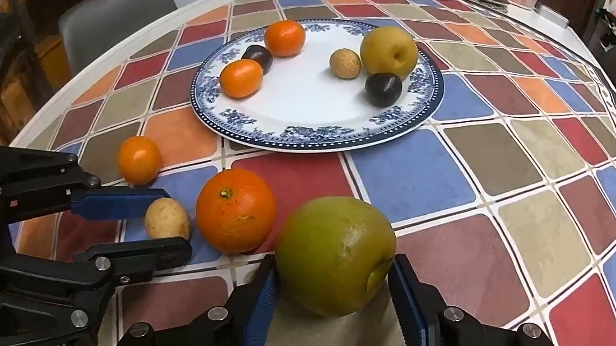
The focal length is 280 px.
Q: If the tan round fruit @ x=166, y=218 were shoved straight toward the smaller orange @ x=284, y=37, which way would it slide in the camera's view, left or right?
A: right
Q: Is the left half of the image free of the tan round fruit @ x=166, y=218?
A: no
